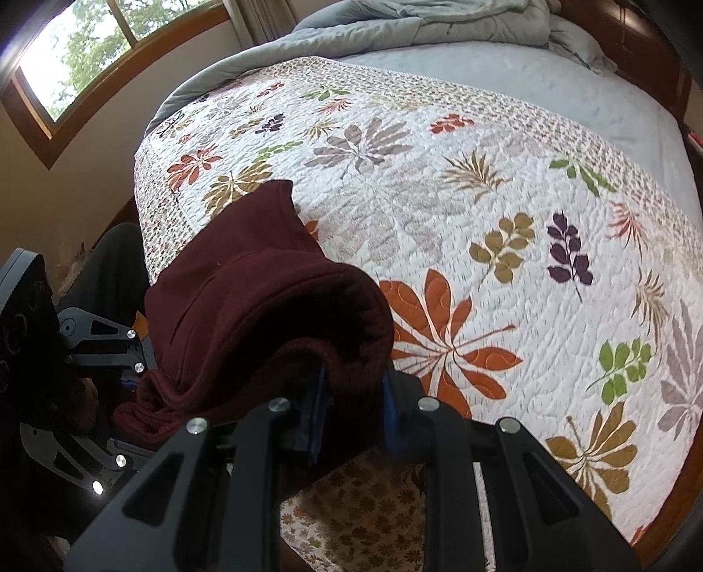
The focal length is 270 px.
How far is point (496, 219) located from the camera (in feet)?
0.850

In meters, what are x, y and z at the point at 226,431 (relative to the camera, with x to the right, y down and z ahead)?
(-0.041, 0.046, 0.070)

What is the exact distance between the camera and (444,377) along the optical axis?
0.203 metres

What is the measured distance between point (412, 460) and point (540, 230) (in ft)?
0.920

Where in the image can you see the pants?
(263, 317)

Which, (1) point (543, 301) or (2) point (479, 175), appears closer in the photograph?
(1) point (543, 301)

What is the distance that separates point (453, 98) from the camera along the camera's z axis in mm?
433

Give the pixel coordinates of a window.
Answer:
(88, 48)

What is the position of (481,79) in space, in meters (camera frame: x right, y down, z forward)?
(0.332, -0.540, 0.476)

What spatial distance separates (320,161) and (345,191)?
101 mm

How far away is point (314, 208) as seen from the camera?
0.330 metres

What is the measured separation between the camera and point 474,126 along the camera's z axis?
35.5 cm

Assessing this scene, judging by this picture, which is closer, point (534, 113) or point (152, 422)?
point (152, 422)

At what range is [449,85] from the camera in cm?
47.7

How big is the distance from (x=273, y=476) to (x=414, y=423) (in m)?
0.047

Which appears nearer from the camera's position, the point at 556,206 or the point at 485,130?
the point at 556,206

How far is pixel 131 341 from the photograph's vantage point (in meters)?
0.141

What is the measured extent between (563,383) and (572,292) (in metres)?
0.092

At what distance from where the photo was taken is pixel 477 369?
0.198 metres
